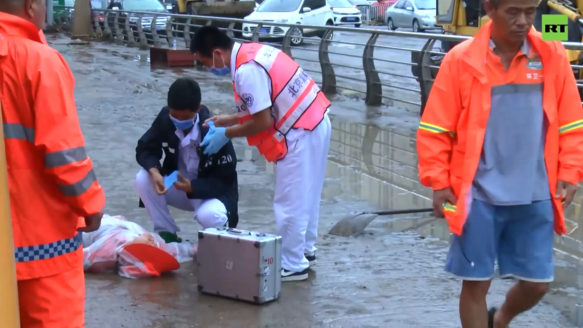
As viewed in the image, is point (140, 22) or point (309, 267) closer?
point (309, 267)

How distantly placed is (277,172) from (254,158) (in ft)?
24.7

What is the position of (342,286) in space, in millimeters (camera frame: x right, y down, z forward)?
(303, 721, 9461)

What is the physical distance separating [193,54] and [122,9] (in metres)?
47.0

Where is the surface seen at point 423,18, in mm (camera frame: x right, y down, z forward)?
(4749, -5253, 58031)

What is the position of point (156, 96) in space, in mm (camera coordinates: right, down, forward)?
(-2181, -1089, 25937)

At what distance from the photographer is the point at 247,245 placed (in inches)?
346

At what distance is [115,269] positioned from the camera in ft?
32.6

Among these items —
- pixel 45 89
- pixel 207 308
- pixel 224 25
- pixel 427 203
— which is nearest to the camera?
pixel 45 89

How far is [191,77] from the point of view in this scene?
31.3m

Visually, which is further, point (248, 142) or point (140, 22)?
point (140, 22)

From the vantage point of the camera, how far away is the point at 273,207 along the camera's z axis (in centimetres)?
1310

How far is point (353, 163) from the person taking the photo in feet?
53.6

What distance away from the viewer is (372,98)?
2386 centimetres

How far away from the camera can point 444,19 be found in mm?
30766

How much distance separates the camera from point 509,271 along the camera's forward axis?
22.1 feet

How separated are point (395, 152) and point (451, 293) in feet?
26.9

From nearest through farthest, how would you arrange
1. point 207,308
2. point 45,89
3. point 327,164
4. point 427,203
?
1. point 45,89
2. point 207,308
3. point 427,203
4. point 327,164

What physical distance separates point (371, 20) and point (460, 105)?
242ft

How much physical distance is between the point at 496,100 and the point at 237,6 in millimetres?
46477

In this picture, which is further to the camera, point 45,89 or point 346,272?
point 346,272

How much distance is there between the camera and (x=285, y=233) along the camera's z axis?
938 centimetres

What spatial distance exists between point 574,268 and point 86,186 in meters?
5.26
